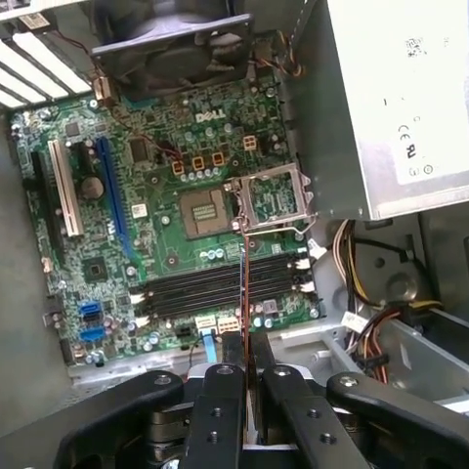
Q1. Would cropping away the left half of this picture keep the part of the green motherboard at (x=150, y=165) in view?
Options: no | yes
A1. no

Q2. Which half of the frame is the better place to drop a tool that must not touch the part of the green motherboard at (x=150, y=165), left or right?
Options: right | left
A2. right

